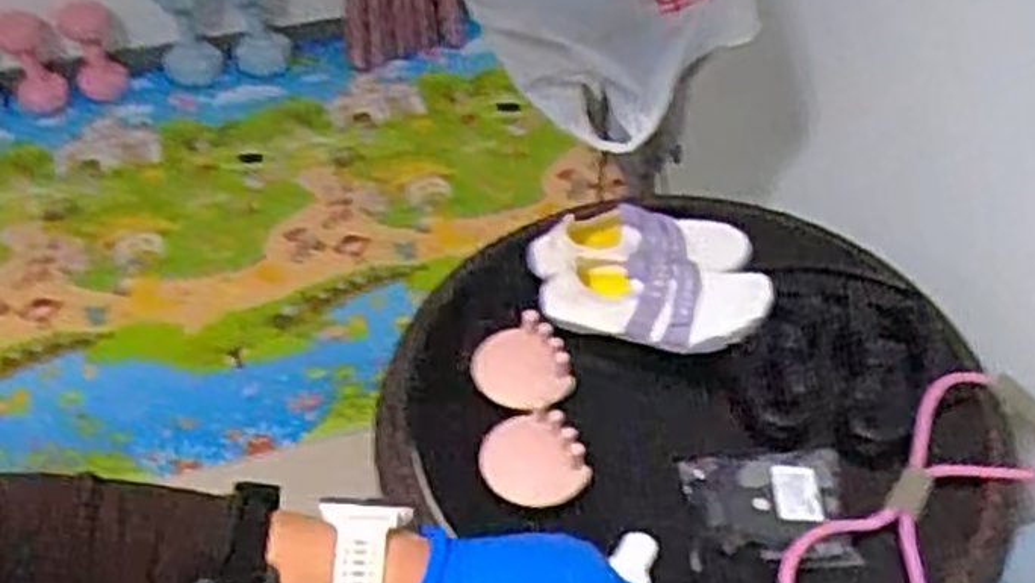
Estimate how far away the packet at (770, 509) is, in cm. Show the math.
Opposite edges: (689, 553), (861, 553)
Real size ≈ 16.3 cm
Size in the image = 861 - 689 = 172 px
Focal length ≈ 1070 px
Distance from the camera = focal length × real size / size in the image = 1070 × 16.3 / 172 = 101.4 cm
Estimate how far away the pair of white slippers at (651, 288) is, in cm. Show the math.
Opposite edges: (527, 251), (775, 300)
Real size ≈ 27.5 cm
Size in the image = √((775 - 527)² + (300 - 251)²) = 253 px
Distance from the camera = focal length × real size / size in the image = 1070 × 27.5 / 253 = 116.3 cm
